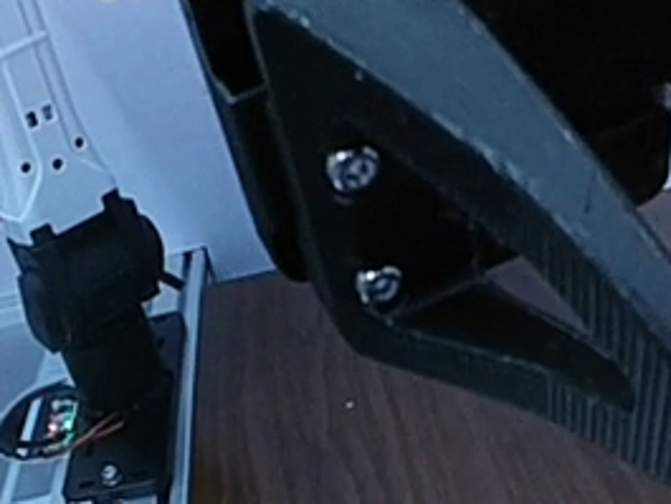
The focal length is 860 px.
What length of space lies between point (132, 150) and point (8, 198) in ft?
0.888

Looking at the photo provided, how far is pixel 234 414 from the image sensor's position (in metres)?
0.541

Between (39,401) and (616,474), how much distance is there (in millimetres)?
403

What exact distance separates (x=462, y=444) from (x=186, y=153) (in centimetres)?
37.9

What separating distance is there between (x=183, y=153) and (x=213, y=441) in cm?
29.7

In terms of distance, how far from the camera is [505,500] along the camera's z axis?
42.8cm

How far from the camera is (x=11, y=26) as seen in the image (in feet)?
1.417

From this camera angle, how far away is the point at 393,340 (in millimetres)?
127

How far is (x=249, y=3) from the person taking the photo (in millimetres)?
104

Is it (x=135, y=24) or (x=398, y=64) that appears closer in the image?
(x=398, y=64)

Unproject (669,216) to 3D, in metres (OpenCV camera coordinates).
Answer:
(0.271, -0.034, 0.667)

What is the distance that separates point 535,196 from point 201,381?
1.695ft

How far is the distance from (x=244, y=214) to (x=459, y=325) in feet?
2.133

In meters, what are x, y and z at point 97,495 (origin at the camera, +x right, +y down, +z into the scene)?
(-0.142, 0.141, 0.481)

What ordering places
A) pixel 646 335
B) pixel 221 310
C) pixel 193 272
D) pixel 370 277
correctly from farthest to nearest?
1. pixel 193 272
2. pixel 221 310
3. pixel 370 277
4. pixel 646 335

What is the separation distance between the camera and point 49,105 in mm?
455

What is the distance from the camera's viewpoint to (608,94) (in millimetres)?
144

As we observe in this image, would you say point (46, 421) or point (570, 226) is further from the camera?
point (46, 421)

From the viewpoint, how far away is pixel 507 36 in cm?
12.8

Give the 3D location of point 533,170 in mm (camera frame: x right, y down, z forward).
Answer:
(20, -9, 87)

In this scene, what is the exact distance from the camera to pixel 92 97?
702mm

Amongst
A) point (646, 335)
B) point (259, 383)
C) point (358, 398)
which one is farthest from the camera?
point (259, 383)

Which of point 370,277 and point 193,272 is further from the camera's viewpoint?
point 193,272
